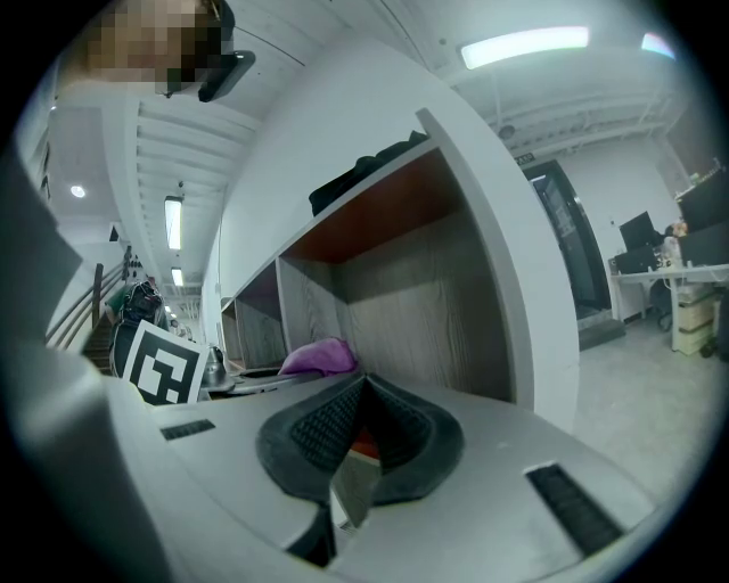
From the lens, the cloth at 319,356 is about 7.7 inches away.
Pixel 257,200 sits 27.9 inches from the camera.
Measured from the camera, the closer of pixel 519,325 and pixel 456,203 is pixel 519,325.
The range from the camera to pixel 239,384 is 4.9 inches.
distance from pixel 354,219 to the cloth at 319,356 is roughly 6.7 inches
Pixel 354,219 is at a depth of 7.7 inches.
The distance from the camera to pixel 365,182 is 5.8 inches.
